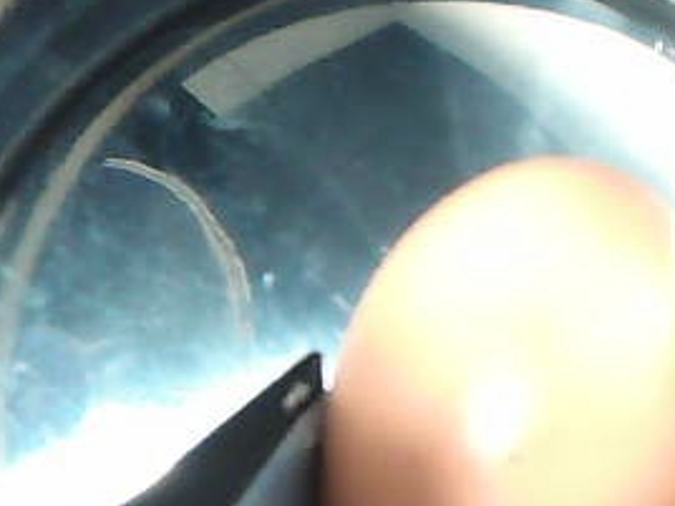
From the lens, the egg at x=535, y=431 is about 95 millimetres away.
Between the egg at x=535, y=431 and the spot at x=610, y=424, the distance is 7 millimetres.
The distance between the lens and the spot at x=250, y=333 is 188 millimetres.
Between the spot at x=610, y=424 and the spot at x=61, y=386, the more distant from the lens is the spot at x=61, y=386.
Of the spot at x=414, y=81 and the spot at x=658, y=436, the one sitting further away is the spot at x=414, y=81.
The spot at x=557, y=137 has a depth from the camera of 180 millimetres.
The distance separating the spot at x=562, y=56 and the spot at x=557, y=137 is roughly 14 millimetres.
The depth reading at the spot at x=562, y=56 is 182 millimetres.
